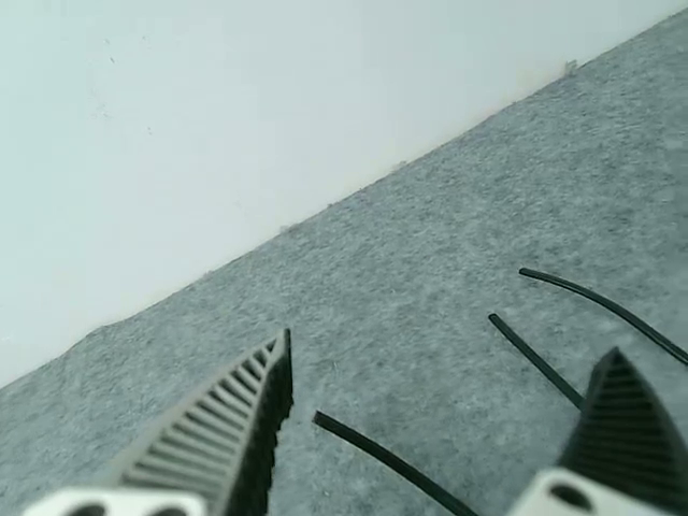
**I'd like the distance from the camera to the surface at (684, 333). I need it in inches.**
8.0in

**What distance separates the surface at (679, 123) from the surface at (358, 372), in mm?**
250mm

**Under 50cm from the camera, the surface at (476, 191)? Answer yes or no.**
Yes

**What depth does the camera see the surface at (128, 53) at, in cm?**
33.9cm

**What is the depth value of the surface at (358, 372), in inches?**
10.0in

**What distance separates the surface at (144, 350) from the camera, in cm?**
34.4cm

